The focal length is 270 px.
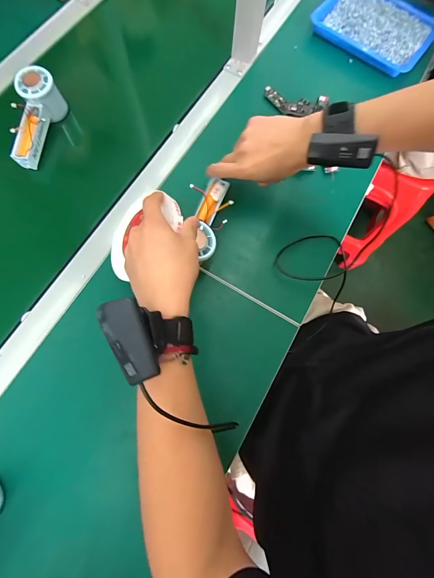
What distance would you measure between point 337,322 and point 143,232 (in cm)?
38.9

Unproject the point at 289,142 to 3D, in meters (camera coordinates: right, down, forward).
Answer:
(0.093, -0.188, 0.342)

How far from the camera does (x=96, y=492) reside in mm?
351

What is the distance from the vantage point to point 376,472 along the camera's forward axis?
0.706 ft

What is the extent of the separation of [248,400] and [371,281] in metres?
1.23

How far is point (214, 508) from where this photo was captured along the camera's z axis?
0.23m

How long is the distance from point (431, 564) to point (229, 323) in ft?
1.03

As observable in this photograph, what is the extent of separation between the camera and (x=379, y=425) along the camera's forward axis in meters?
0.24

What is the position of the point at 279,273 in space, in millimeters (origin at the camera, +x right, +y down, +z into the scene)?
(96, -24, 417)

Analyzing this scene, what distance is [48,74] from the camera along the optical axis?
409mm

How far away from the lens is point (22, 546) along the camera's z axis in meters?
0.33

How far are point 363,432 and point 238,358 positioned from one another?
0.19m

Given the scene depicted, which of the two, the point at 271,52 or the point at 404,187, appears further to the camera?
the point at 404,187

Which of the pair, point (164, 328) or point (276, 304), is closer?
point (164, 328)

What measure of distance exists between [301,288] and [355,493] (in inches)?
9.73

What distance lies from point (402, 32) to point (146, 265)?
2.281ft

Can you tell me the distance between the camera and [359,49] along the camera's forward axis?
0.51 metres

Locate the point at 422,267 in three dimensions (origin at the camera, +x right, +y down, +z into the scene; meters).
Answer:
(0.977, -0.107, 1.303)

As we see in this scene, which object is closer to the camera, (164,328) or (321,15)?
(164,328)

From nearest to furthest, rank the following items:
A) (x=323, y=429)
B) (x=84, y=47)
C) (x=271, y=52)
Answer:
(x=323, y=429)
(x=271, y=52)
(x=84, y=47)

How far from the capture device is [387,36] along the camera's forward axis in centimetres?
51.5

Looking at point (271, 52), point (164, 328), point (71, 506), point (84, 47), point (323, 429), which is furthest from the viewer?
point (84, 47)

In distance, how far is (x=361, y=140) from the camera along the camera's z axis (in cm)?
28.6
